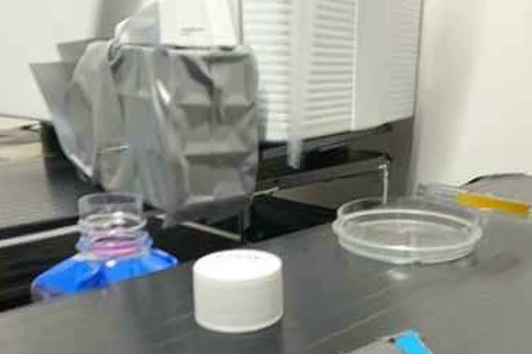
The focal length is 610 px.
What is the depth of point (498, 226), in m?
0.441
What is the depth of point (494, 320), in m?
0.281
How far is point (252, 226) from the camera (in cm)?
90.7
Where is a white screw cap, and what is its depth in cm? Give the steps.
Location: (239, 291)
Edges: (193, 291), (283, 291)
Size in the image = 283 − 193 = 90 px
Actual size ≈ 3.9 cm
Distance from the camera = focal length × actual size / size in the image = 610 × 3.9 / 90 = 26.4 cm
